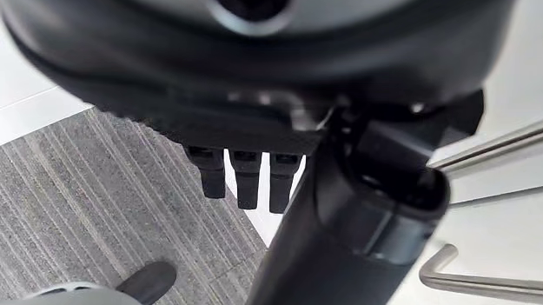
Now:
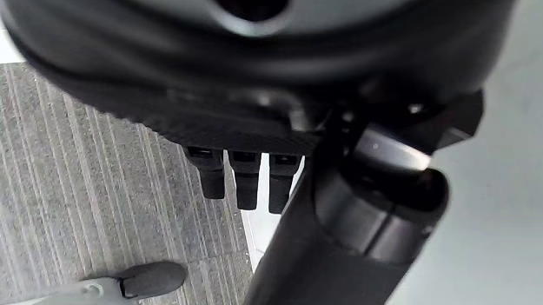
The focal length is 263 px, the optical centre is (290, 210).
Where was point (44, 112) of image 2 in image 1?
[31, 190]
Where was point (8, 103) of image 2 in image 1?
out of view
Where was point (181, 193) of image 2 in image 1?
[185, 217]
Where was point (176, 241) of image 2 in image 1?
[198, 261]
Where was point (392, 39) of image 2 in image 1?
on the gripper
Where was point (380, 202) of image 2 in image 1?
on the gripper
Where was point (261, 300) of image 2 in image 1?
on the gripper
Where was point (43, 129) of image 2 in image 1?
[37, 205]
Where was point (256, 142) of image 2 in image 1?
on the gripper
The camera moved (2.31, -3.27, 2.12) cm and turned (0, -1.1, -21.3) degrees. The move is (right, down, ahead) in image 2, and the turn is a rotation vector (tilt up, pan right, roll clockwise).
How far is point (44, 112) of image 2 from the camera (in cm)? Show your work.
In image 1: (31, 190)
Lens distortion: small
Without the rotation = (31, 190) rotated by (0, 1.1, 21.3) degrees = (65, 100)
Parallax in x = 65 − 44 = 21 px
Pixels from centre = 65 − 290 = -225 px
Depth = (focal length × move right − pixels from centre × move ahead) ÷ parallax = (263 × 2.31 − (-225) × 2.12) ÷ 21 = (607.53 − (-477)) ÷ 21 = 1084.53 ÷ 21 = 51.6 cm
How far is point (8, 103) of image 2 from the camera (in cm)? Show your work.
In image 1: out of view, so can't triangulate
Depth by eye ≈ 49.3 cm
